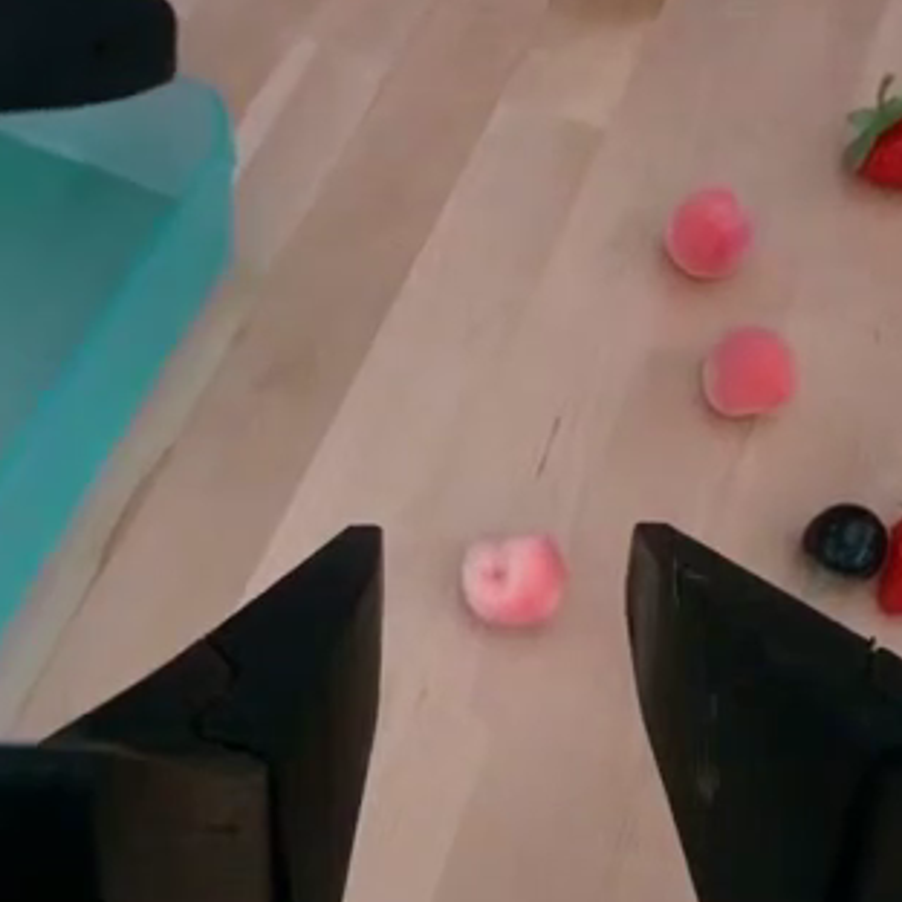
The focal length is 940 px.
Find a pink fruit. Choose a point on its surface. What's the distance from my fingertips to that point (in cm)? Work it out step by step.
Where the fingertips would meet: pixel (503, 576), depth ~ 11.0 cm
Pink fruit: pixel (516, 576), depth ~ 29.4 cm
Ahead = object depth - fingertip depth = 29.4 - 11.0 = 18.4 cm
Right of the fingertips ~ 2.1 cm
Down from the fingertips ~ 3.2 cm
Total distance = sqrt(ahead**2 + right**2 + down**2) = sqrt(18.4**2 + 2.1**2 + 3.2**2) = 18.8 cm
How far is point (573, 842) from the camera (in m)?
0.287
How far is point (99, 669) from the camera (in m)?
0.302
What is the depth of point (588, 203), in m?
0.378
